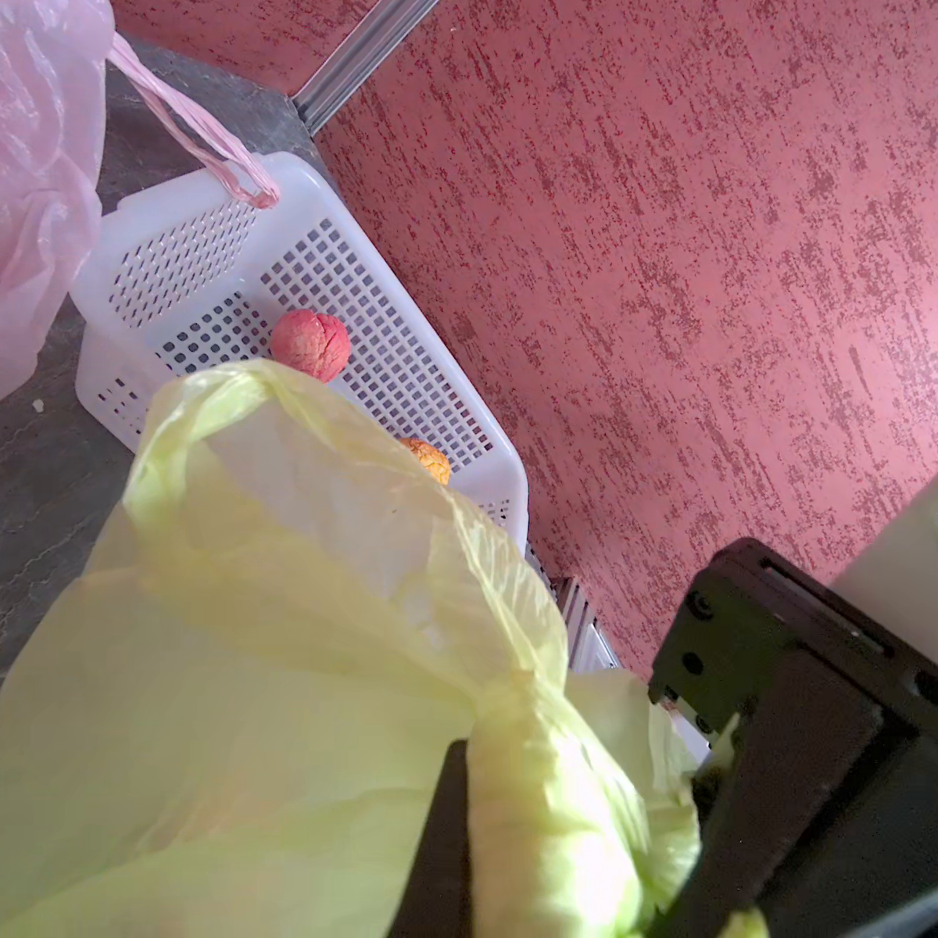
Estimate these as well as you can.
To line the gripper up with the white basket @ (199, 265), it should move 19.7 centimeters to the left and 3.8 centimeters up.
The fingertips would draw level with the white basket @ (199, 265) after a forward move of 33.1 centimeters.
